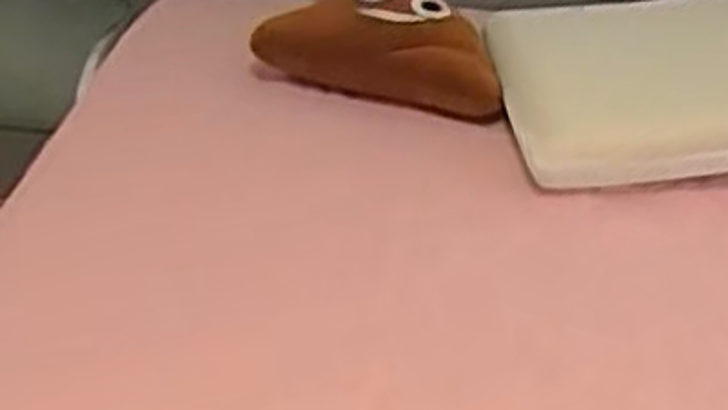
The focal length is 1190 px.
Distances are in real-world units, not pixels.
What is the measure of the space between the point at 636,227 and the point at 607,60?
27.7 cm

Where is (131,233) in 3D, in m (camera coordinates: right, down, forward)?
(-0.243, 0.029, 1.277)

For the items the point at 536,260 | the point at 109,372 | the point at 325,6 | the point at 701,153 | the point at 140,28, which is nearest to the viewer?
the point at 109,372

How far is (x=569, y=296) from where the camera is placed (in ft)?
4.126

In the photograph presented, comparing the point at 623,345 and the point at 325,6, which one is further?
the point at 325,6

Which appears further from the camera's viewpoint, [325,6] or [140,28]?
[140,28]

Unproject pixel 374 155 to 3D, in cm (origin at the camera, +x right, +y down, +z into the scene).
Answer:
(1.4, -6.3, 149.1)

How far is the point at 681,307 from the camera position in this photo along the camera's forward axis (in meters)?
1.268

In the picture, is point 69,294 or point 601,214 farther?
point 601,214

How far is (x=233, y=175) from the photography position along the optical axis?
1.405m

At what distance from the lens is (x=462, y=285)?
50.04 inches

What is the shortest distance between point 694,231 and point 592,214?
0.122 m

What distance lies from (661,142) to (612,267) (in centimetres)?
21.9

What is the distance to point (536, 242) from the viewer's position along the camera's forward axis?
1.315m

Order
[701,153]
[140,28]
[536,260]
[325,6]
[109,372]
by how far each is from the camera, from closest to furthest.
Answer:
[109,372] < [536,260] < [701,153] < [325,6] < [140,28]

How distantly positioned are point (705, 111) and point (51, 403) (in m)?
0.848

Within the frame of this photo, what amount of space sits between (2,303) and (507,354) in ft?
1.635

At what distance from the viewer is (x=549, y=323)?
48.47 inches

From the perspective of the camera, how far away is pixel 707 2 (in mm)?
1618

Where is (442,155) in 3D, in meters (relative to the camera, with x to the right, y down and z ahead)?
(0.098, -0.063, 1.490)

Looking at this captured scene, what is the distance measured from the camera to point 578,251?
1.320 meters

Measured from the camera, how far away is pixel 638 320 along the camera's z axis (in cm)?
124.8

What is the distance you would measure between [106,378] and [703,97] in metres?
0.806
